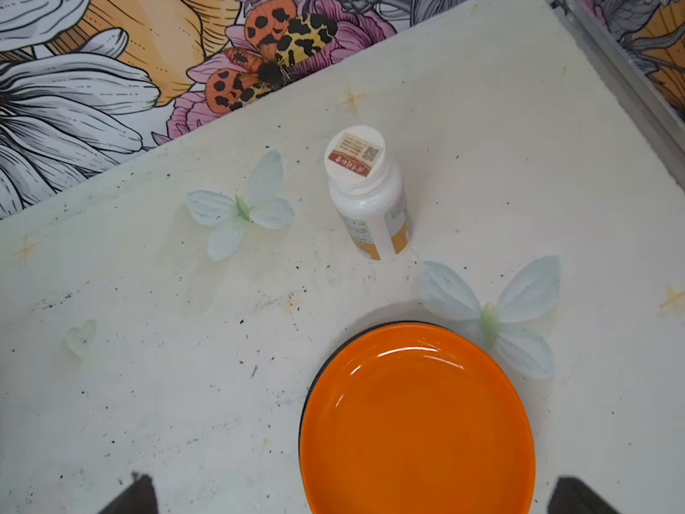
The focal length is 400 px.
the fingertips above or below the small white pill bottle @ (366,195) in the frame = below
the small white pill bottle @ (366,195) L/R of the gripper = right
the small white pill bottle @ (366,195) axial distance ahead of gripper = 0.182 meters
